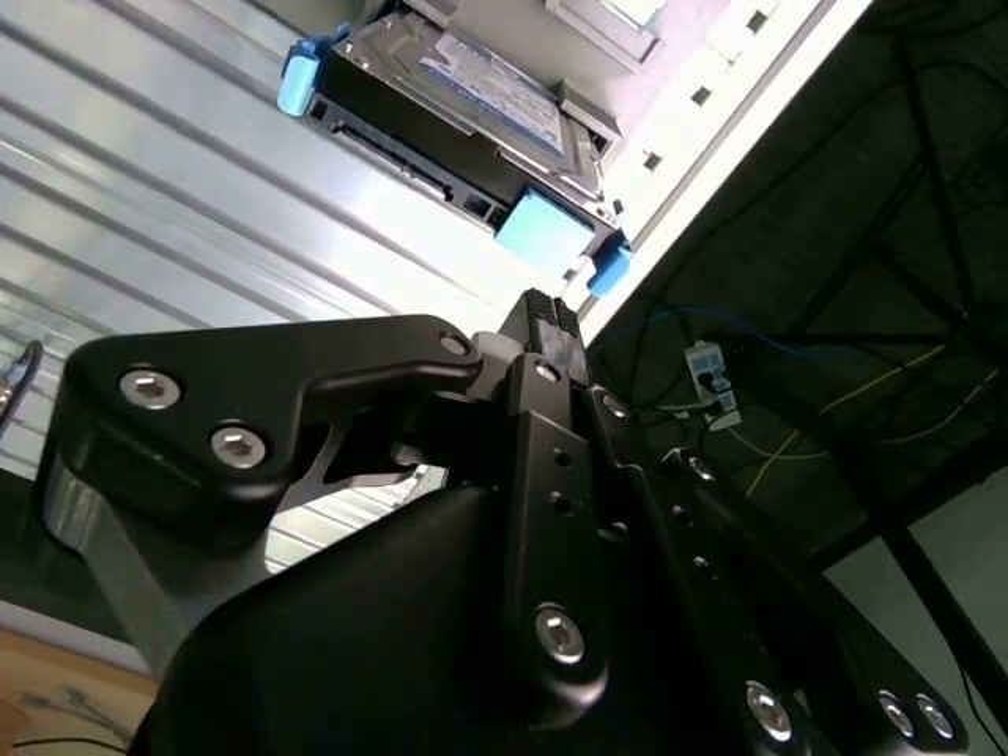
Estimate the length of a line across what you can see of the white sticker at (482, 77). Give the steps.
True size: about 5.9 cm
Edge pixels: (437, 46), (561, 132)
Apparent size = sqrt((561 - 437)^2 + (132 - 46)^2) = 151 px
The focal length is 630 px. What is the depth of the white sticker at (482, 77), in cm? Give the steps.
Depth = focal length * true size / apparent size = 630 * 5.9 / 151 = 24.6 cm
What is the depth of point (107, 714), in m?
0.911
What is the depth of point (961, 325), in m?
0.943
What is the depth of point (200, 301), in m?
0.399
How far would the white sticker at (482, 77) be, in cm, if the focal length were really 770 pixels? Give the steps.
Depth = focal length * true size / apparent size = 770 * 5.9 / 151 = 30.1 cm
